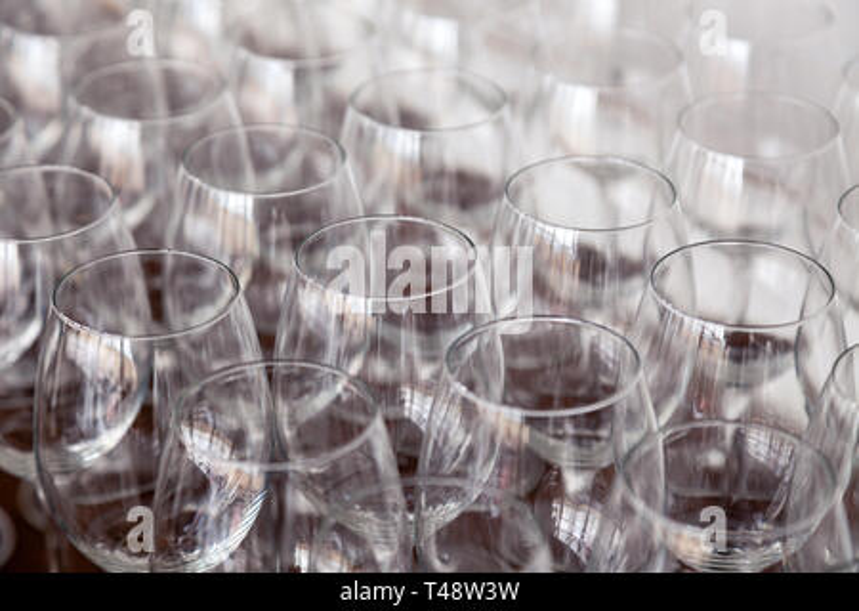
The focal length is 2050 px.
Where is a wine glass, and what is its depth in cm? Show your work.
Pixel: (126, 388)
Edge pixels: (73, 541), (172, 251)
Size in the image = sqrt((172 - 73)^2 + (541 - 251)^2) = 306 px
Physical size ≈ 10.2 cm
Distance = focal length * physical size / size in the image = 2050 * 10.2 / 306 = 68.3 cm
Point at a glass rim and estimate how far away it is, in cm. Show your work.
Pixel: (724, 424)
Edge pixels: (617, 464), (837, 482)
Size in the image = sqrt((837 - 617)^2 + (482 - 464)^2) = 221 px
Physical size ≈ 6.6 cm
Distance = focal length * physical size / size in the image = 2050 * 6.6 / 221 = 61.2 cm
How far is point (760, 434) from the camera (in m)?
0.658
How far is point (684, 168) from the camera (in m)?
0.802
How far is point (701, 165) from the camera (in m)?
0.793
